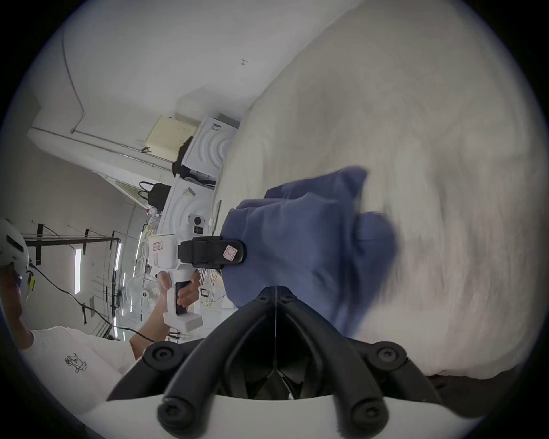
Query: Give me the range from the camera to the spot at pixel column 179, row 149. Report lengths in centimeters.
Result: 129.2 cm or so.
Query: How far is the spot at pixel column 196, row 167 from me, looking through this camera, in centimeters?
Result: Estimated at 113.4 cm.
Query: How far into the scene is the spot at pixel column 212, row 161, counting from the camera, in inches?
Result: The camera is 47.5 in from the spot at pixel column 212, row 161.
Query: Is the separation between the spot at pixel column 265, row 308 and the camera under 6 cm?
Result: No
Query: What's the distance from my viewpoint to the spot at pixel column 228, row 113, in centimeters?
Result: The depth is 132.4 cm.
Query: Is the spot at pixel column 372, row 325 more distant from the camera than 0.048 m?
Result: Yes
